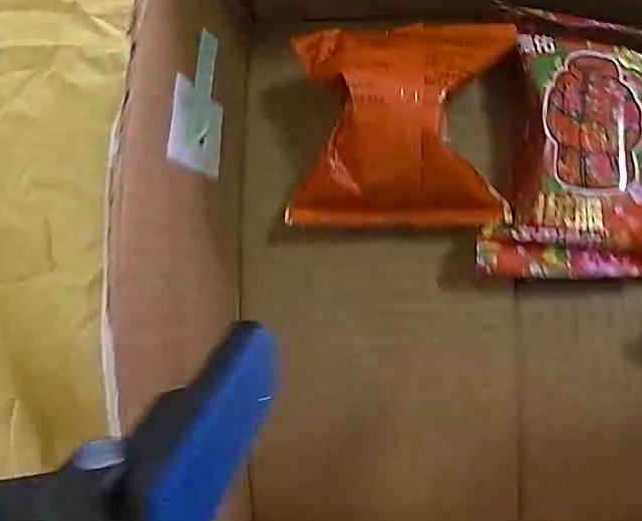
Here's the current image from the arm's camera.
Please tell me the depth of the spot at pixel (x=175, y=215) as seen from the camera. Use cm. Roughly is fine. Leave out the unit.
21
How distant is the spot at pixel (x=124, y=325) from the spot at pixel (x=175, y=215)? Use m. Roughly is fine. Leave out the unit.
0.05
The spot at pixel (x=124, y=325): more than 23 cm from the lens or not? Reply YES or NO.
NO.
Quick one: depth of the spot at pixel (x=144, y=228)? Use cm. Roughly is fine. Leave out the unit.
19
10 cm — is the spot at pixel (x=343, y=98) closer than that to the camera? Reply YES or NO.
NO.
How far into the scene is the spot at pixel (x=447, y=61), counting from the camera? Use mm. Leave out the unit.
201
